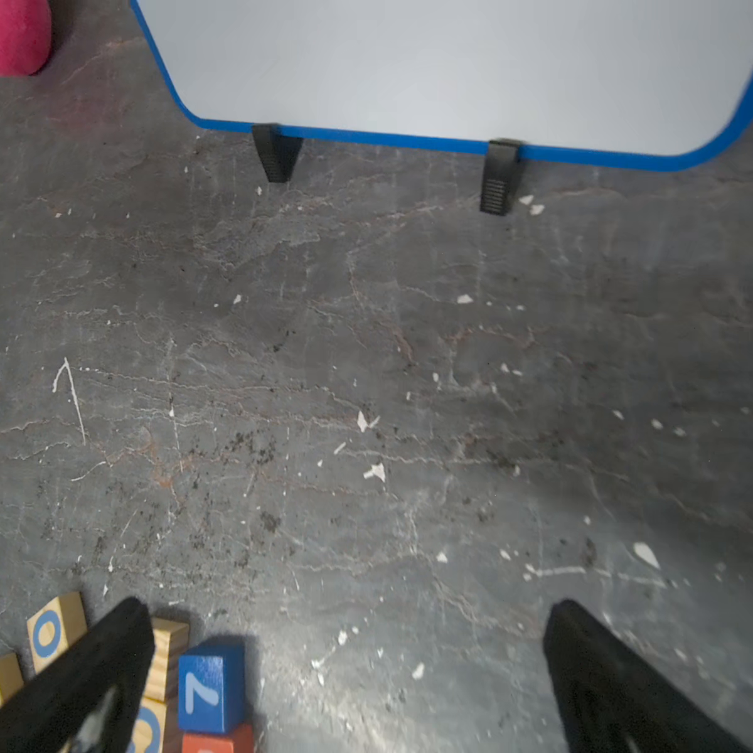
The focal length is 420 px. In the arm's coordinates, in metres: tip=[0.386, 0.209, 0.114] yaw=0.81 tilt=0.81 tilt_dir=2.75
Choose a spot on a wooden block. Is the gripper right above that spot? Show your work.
Wooden block: pixel (170, 631)
Spot straight below the gripper: (441, 564)
Gap right in the image ~ -0.140 m
Gap up in the image ~ -0.035 m
Image right, in the arm's axes = (cos(yaw), sin(yaw)) = (cos(0.81), sin(0.81)) = (0.689, 0.724)
Image up, in the arm's axes = (-sin(yaw), cos(yaw)) = (-0.724, 0.689)
Move = gap right * image right + gap up * image up = -0.140 * (0.689, 0.724) + (-0.035) * (-0.724, 0.689) = (-0.071, -0.125) m
New position = tip + move = (0.386, 0.209) + (-0.071, -0.125) = (0.315, 0.084) m
Length of the move = sqrt((-0.071)**2 + (-0.125)**2) = 0.144 m
Lined up (within 0.02 m)? 0.144 >= 0.02, so no
